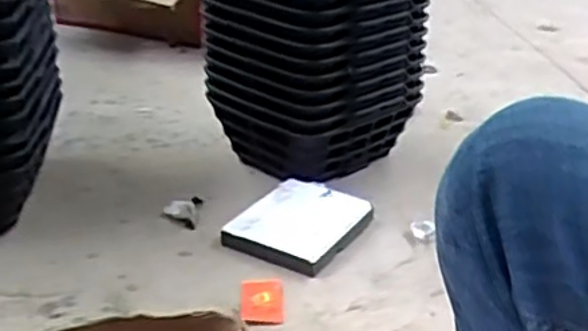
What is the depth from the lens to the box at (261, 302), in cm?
97.5
